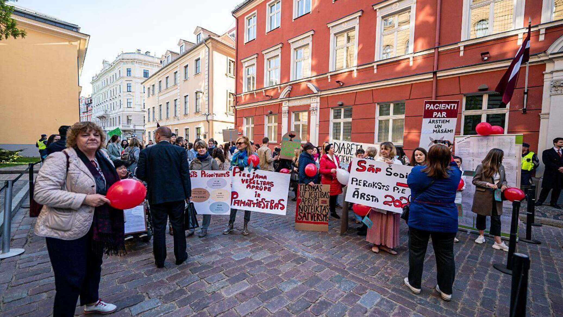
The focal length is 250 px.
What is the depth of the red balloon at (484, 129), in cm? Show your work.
Endpoints: (475, 128), (491, 128)
Real size ≈ 32.8 cm
Size in pixels = 491 − 475 = 16 px
Distance from the camera = focal length × real size / size in pixels = 250 × 32.8 / 16 = 512.5 cm
